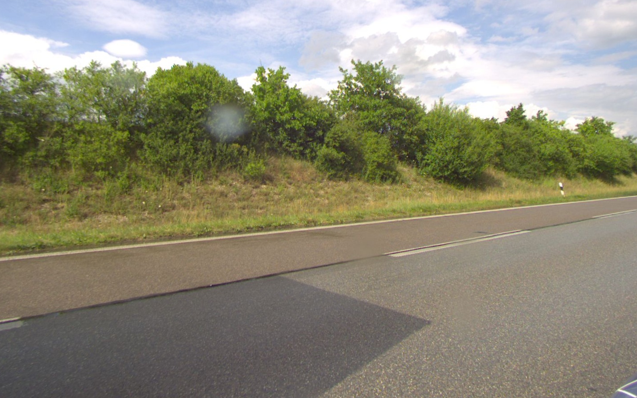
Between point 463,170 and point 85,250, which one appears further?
point 463,170

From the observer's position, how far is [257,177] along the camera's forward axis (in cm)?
2008

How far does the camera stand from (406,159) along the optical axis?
100 ft

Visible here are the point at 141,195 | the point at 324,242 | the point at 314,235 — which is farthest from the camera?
the point at 141,195

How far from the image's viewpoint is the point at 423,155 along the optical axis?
1219 inches

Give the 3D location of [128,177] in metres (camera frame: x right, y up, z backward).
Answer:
(-7.15, 0.78, -16.00)

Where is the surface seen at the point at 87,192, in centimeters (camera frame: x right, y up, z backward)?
(-781, 18, -1429)

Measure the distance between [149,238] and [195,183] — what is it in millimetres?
8372

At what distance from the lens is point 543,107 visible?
50.7 meters

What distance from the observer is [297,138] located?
23081mm

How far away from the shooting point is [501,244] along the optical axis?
31.8ft

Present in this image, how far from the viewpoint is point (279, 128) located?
904 inches

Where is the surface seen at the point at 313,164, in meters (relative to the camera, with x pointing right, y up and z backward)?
(-0.30, 1.77, -23.34)

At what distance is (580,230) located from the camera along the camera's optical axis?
12.5 meters

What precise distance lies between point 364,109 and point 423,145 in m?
4.72

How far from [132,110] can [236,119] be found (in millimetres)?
4736

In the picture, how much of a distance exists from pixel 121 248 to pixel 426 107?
28125mm

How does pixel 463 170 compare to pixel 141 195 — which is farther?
pixel 463 170

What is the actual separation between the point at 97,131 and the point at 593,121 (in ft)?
208

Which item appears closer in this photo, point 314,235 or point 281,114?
point 314,235

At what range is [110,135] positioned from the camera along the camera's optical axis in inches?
611

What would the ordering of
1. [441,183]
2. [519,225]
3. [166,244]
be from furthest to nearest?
1. [441,183]
2. [519,225]
3. [166,244]

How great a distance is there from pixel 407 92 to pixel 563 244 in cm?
2080
